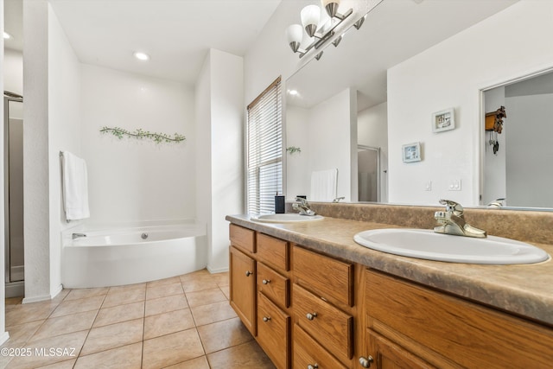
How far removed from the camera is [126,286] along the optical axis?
252cm

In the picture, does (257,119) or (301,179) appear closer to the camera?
(301,179)

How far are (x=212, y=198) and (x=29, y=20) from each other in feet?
7.55

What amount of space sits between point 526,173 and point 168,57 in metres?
3.64

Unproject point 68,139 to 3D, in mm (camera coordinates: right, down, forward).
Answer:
(-2341, -506, 2730)

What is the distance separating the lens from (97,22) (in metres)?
2.52

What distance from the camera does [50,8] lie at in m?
2.27

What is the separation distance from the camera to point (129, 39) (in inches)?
110

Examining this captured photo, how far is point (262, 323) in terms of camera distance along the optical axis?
1.30 m

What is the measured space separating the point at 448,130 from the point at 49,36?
3.27m

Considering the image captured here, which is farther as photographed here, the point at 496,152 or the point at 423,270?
the point at 496,152

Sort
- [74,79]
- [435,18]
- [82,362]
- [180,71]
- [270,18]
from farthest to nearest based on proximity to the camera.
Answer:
1. [180,71]
2. [74,79]
3. [270,18]
4. [82,362]
5. [435,18]

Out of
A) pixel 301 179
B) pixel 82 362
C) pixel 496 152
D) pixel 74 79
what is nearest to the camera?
pixel 496 152

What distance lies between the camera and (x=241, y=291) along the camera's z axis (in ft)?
5.18

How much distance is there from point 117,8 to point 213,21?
893 mm

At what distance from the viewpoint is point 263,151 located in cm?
266

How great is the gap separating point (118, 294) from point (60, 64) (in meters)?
2.41

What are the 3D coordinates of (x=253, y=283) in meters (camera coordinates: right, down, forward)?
(-0.13, 0.57, 1.40)

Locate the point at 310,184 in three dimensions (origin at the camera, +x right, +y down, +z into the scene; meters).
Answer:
(0.27, 0.00, 1.93)

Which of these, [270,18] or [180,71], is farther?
[180,71]

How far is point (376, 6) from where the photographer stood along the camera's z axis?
1.34 metres

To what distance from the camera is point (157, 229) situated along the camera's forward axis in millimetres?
3525

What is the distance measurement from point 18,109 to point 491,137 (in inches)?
146
